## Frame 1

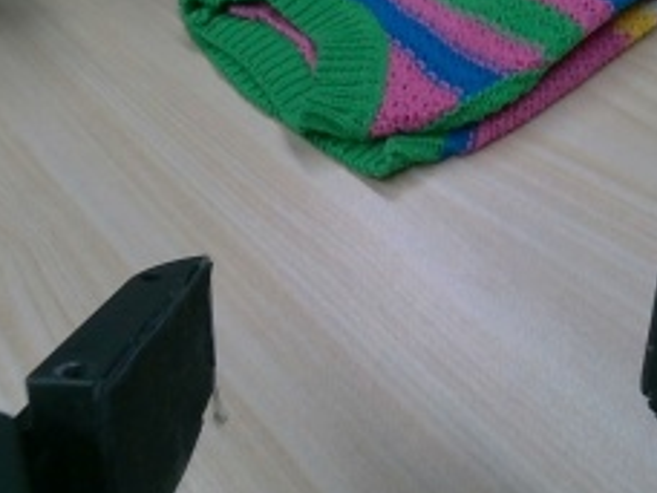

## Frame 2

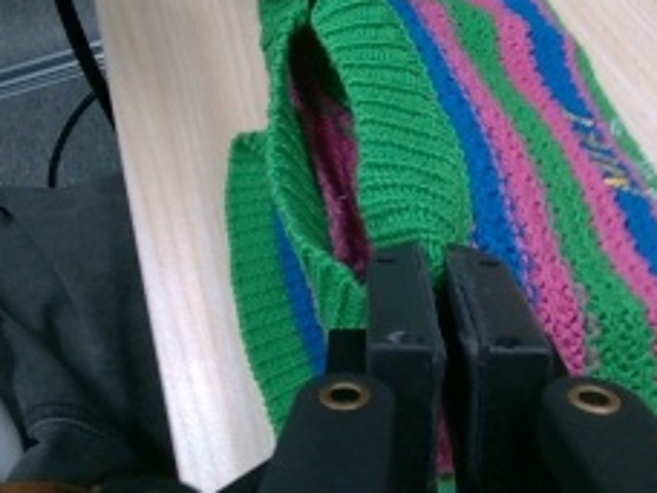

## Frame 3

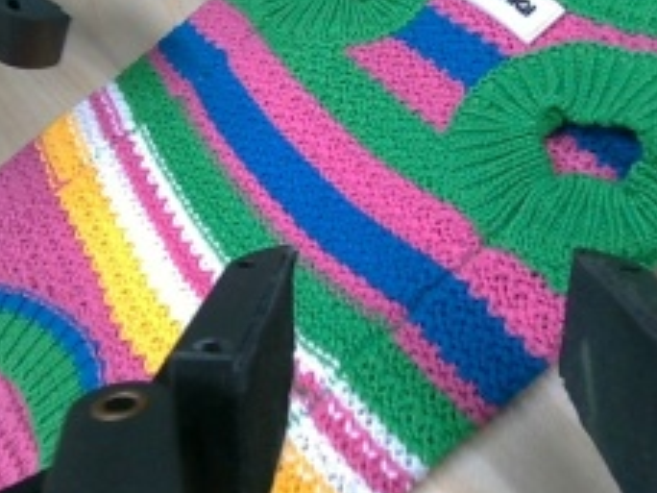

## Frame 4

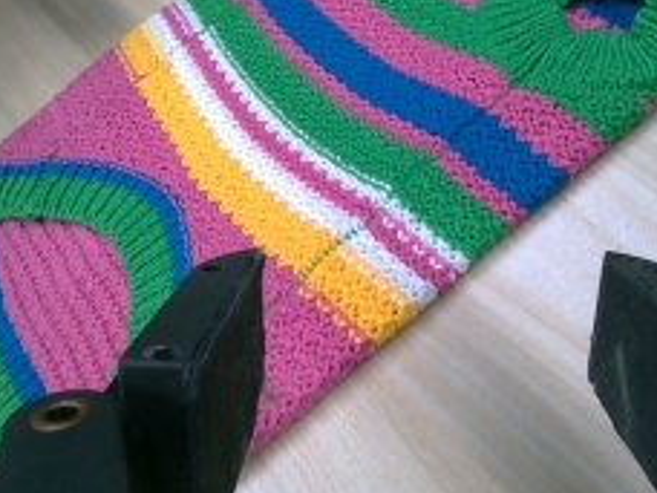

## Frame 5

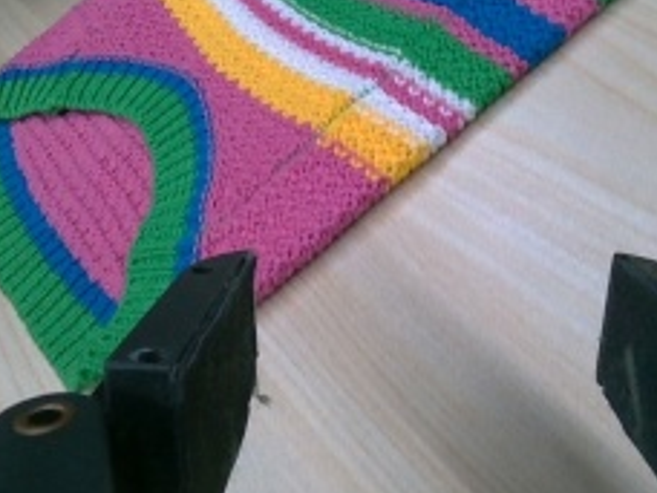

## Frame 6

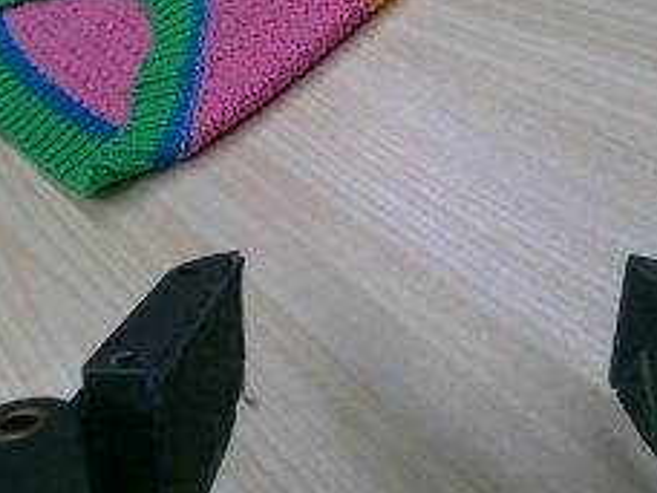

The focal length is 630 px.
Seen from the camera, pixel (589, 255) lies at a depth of 13.0 cm.
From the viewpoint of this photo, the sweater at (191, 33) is 19.8 cm away.
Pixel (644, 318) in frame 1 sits 15.0 cm from the camera.
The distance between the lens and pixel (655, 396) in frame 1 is 9.2 cm.
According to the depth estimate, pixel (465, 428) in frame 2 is 7.8 cm from the camera.
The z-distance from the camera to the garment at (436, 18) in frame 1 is 21.0 cm.
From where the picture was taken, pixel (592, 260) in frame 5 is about 14.2 cm away.
